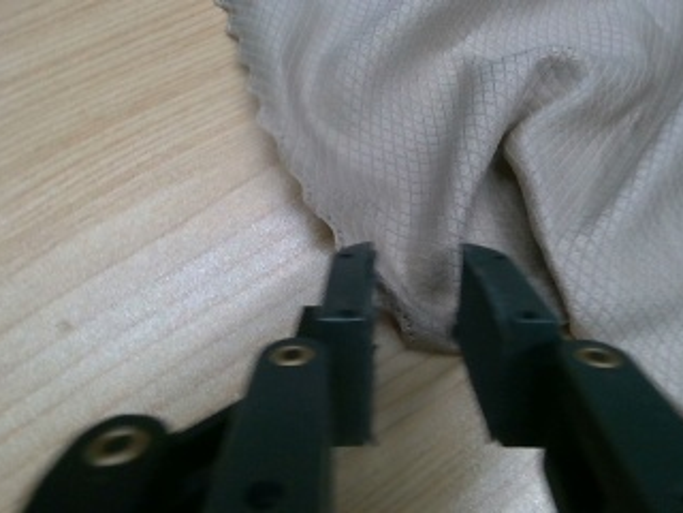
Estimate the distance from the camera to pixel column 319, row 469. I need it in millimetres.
about 51 mm
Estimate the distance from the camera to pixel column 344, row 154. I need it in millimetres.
about 112 mm
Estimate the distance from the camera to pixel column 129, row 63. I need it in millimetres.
about 138 mm
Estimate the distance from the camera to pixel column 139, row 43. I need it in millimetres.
about 141 mm
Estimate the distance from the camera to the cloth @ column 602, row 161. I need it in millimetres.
about 115 mm
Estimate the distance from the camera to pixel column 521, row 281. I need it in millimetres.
about 81 mm
